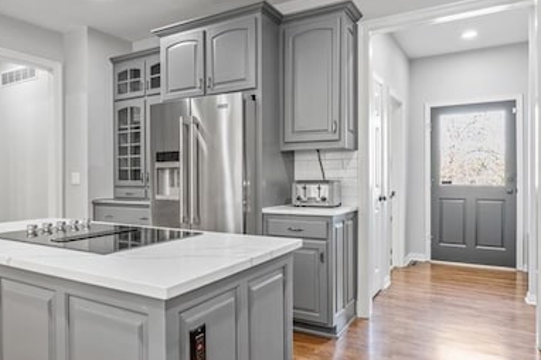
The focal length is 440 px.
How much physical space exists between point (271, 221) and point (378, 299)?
1572 mm

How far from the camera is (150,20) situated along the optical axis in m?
4.34

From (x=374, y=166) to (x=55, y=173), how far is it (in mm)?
3263

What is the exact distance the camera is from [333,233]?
10.8ft

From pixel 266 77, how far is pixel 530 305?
3.11m

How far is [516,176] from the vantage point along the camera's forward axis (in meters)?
5.74

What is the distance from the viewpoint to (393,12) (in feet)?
11.9

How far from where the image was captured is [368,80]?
3752 mm

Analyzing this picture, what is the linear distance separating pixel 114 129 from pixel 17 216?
1.86m

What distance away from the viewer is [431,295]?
452 centimetres

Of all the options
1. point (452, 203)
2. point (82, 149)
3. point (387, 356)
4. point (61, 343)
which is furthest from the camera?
point (452, 203)

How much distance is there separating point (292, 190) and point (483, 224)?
3.18 metres

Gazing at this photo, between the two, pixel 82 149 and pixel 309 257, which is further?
pixel 82 149

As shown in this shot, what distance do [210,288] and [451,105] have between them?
547 cm

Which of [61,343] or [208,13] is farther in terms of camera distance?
[208,13]

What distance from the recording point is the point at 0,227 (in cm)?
214

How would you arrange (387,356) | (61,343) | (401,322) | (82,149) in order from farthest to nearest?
(82,149), (401,322), (387,356), (61,343)

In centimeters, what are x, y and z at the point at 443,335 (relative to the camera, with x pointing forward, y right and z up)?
(342, 126, -115)

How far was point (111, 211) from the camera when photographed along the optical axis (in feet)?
14.4

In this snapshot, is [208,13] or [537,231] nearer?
[537,231]

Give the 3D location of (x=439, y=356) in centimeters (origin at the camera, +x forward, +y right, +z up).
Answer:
(303, 109, -116)

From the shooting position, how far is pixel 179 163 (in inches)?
141

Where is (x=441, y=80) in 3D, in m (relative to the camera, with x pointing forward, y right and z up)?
(6.04, 2.19, 1.31)
